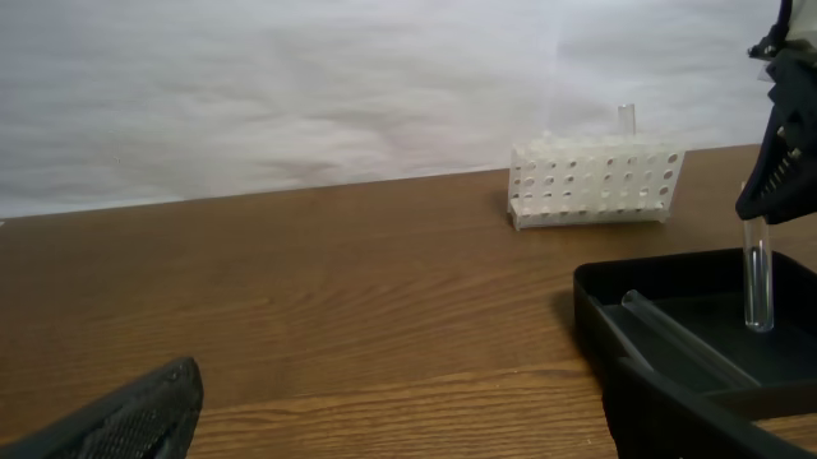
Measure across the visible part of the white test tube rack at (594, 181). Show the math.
True size ~ 18.8 cm
Edges: (510, 170), (683, 161)
Apparent size = sqrt((683 - 510)**2 + (170 - 161)**2) = 173 px
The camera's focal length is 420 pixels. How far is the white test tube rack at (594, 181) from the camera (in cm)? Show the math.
Distance from the camera = focal length * true size / apparent size = 420 * 18.8 / 173 = 45.6 cm
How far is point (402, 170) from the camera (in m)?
0.639
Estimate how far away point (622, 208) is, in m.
0.481
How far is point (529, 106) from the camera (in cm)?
60.7
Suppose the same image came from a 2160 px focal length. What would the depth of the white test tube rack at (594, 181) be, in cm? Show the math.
Distance from the camera = focal length * true size / apparent size = 2160 * 18.8 / 173 = 234.7 cm
